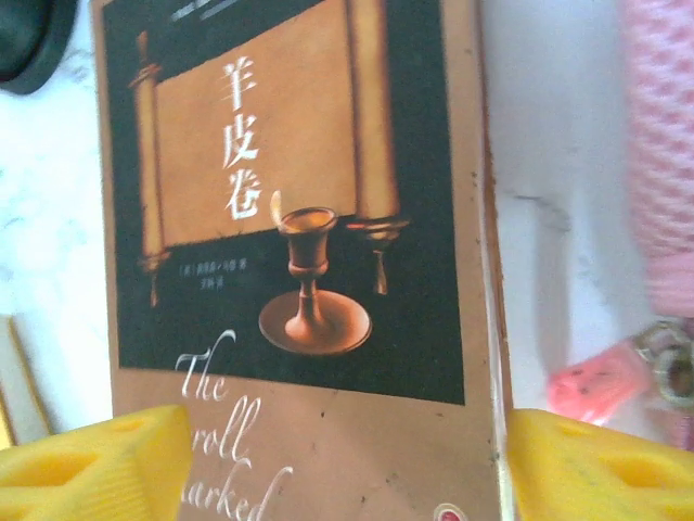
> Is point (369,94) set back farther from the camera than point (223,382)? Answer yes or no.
No.
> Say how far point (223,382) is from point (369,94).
9.3 cm.
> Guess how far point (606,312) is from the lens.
9.8 cm.
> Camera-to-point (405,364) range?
9.8 cm.
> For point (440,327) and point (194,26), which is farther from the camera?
Point (194,26).
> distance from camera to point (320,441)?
11.1 cm.
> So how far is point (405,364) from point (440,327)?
1.2 cm.
